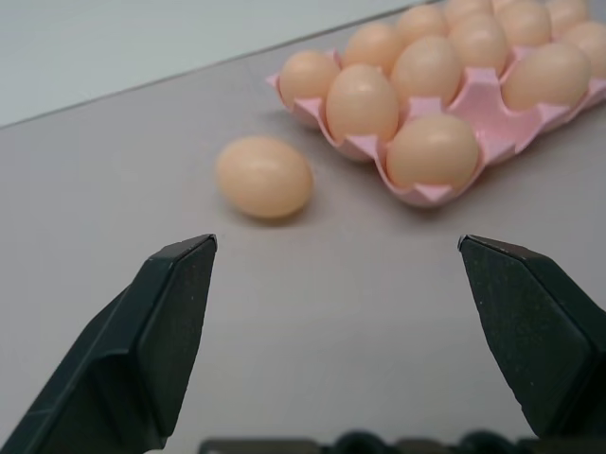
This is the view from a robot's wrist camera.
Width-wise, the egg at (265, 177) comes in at 4.6 centimetres.
